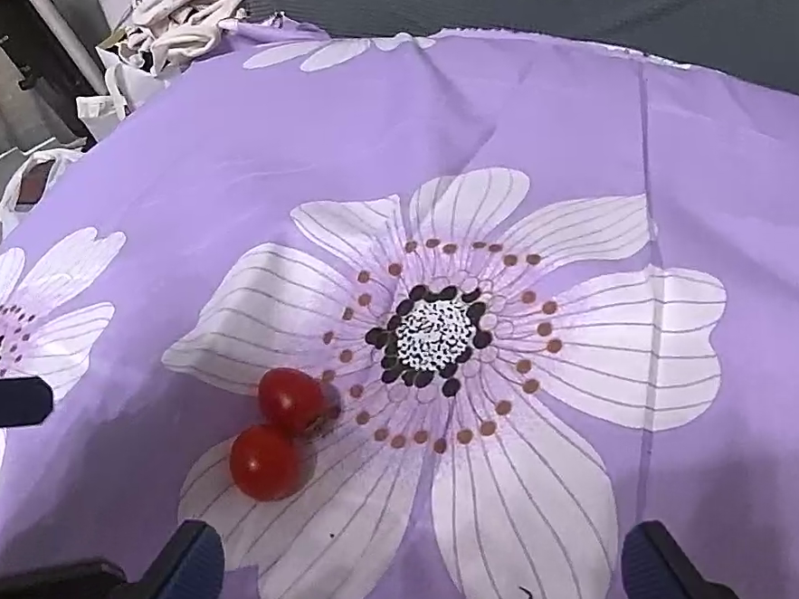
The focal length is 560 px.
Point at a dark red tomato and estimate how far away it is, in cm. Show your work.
Location: (262, 454)
Opposite edges: (265, 425), (265, 500)
Apparent size = 500 - 425 = 75 px
Physical size ≈ 2.9 cm
Depth = focal length * physical size / apparent size = 560 * 2.9 / 75 = 21.7 cm
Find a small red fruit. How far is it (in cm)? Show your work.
Location: (292, 401)
Opposite edges: (276, 425), (305, 374)
Apparent size = sqrt((305 - 276)^2 + (425 - 374)^2) = 59 px
Physical size ≈ 2.4 cm
Depth = focal length * physical size / apparent size = 560 * 2.4 / 59 = 22.8 cm
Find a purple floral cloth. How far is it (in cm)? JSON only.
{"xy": [584, 290], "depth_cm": 22.3}
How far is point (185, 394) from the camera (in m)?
0.215
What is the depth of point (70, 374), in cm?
25.9
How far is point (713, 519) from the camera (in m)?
0.171
